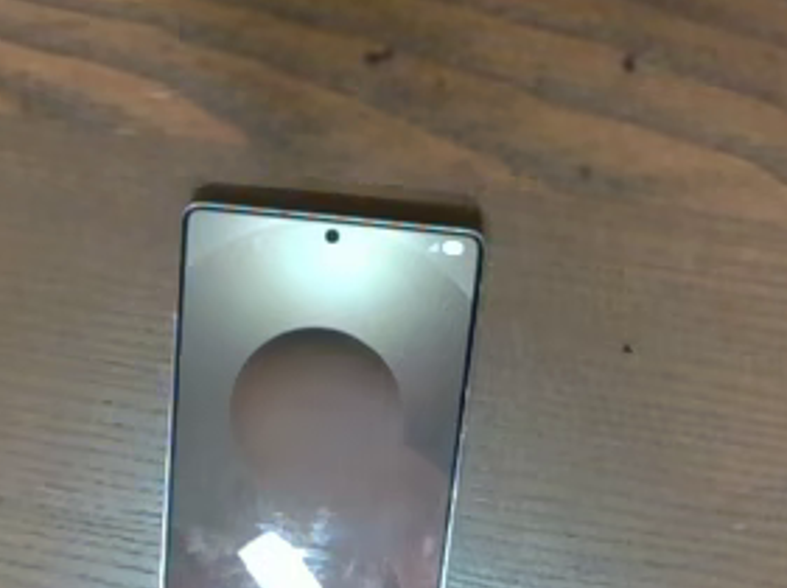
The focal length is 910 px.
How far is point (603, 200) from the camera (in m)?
0.234
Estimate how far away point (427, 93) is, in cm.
22.9
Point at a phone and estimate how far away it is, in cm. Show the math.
Location: (331, 281)
Endpoints: (168, 480), (453, 503)
Span in the image = √((453 − 168)² + (503 − 480)²) = 286 px
Actual span ≈ 7.6 cm
Distance = focal length × actual span / span in the image = 910 × 7.6 / 286 = 24.2 cm
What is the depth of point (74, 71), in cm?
22.9
